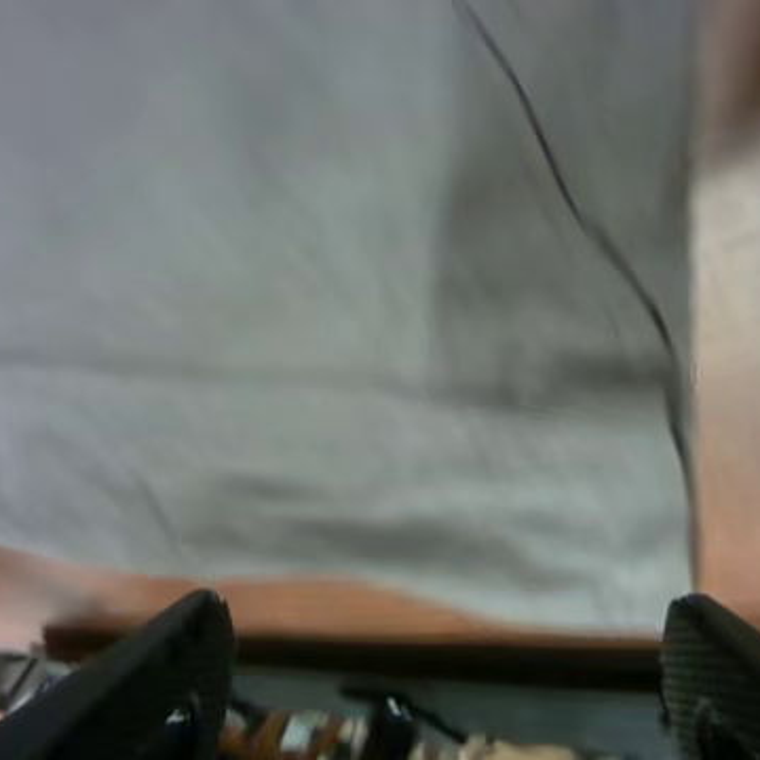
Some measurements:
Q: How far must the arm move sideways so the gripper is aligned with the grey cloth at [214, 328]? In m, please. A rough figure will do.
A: The sideways correction needed to align the end effector with the grey cloth at [214, 328] is 0.06 meters to the left.
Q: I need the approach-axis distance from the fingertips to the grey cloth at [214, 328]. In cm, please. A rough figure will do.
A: The axial distance from the jaws to the grey cloth at [214, 328] is 10 centimeters.
